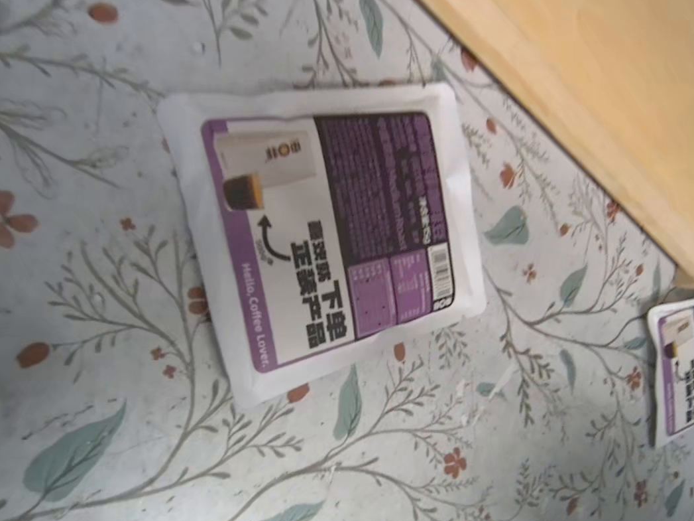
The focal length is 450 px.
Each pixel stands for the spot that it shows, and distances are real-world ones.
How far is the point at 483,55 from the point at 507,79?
0.63 inches

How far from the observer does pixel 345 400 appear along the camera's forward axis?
17.6 centimetres

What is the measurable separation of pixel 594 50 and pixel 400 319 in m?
0.170

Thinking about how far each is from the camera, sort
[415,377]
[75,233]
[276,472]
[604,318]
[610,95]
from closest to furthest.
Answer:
[75,233], [276,472], [415,377], [610,95], [604,318]

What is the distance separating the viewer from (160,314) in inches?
5.78

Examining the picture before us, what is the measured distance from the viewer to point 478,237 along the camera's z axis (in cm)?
21.8

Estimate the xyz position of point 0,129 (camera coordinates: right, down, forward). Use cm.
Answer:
(-9.4, -3.2, 13.2)

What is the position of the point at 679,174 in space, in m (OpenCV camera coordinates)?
(0.207, -0.049, 0.274)

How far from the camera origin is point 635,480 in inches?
10.87

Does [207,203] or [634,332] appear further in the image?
[634,332]

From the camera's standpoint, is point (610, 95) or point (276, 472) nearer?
point (276, 472)

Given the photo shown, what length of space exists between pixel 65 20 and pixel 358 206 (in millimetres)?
102

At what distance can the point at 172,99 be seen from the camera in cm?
15.0

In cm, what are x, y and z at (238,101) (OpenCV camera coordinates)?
(-3.6, -4.9, 15.8)

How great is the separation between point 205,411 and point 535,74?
19.2 cm

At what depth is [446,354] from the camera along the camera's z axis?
204 mm

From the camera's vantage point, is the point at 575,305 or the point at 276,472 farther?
the point at 575,305

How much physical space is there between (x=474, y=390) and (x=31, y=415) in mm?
174

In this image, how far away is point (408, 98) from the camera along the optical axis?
193 mm

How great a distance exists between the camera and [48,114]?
0.450ft

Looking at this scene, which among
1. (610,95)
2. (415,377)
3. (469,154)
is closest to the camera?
(415,377)

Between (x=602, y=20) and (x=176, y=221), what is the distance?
0.232 meters

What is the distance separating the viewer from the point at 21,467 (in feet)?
0.413
